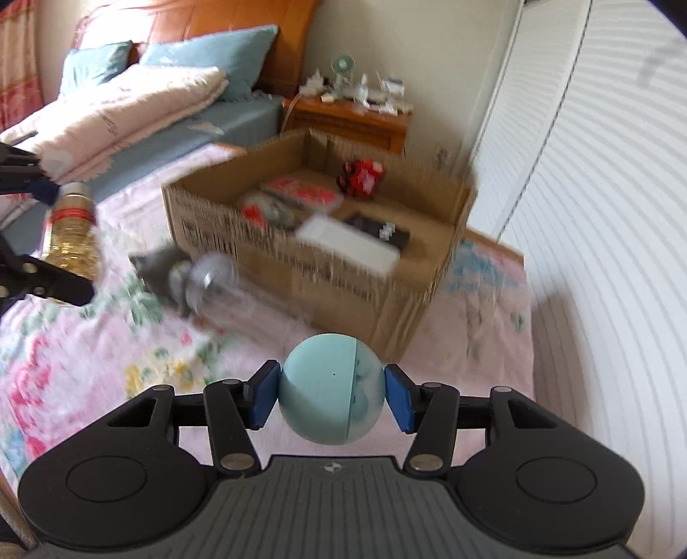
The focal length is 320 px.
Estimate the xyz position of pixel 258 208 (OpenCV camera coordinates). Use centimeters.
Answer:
(-7.2, -8.4, 30.3)

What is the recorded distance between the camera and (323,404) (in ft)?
0.391

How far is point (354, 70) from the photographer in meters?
1.206

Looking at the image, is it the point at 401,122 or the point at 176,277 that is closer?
the point at 176,277

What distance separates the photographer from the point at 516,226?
25.46 inches

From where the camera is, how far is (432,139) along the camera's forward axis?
4.474 feet

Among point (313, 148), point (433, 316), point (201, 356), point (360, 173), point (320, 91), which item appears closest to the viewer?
point (201, 356)

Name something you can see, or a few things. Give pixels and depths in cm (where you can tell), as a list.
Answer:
- pink floral bedsheet (86,344): 21.3 cm
- open cardboard box (430,275)
- clear plastic jar (219,286)
- pale blue-green ball (333,389): 12.1 cm
- grey toy animal (161,269): 23.6 cm

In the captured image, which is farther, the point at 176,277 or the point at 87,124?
the point at 87,124

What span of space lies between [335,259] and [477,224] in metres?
1.006

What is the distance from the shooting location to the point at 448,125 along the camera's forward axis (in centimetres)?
129.4

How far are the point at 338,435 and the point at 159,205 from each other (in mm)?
375

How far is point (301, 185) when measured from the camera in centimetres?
38.0

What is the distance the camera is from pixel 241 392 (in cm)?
10.2

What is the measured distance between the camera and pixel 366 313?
0.222 m

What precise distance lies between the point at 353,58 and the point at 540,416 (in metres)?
1.560

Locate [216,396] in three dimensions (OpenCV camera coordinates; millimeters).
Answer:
(-34, 30, 86)

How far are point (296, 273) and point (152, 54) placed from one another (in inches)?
62.56
